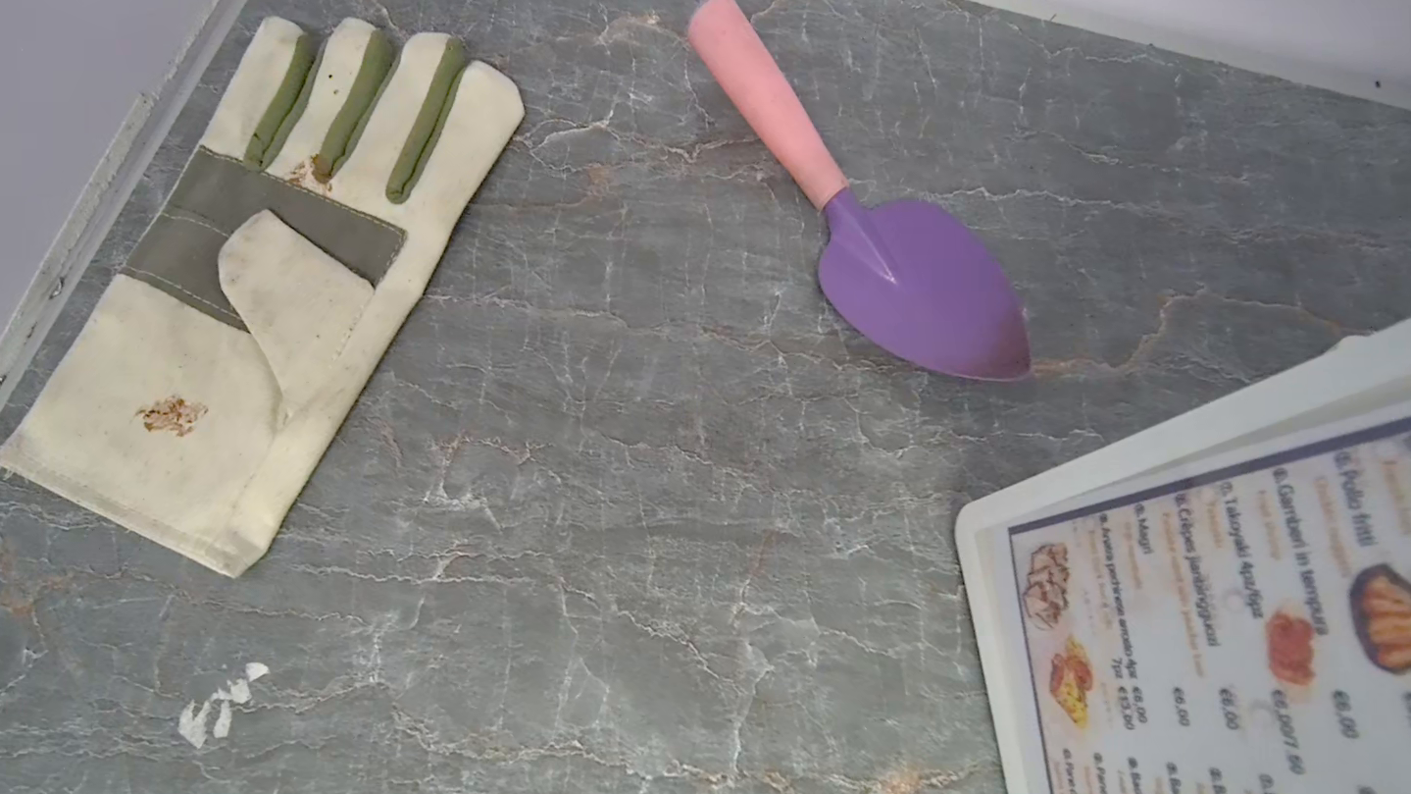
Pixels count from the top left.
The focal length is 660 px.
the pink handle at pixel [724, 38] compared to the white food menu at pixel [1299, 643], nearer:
white food menu
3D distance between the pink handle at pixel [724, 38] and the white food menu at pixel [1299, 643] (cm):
29.5
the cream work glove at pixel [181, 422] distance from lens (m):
0.293
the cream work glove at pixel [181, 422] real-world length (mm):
254
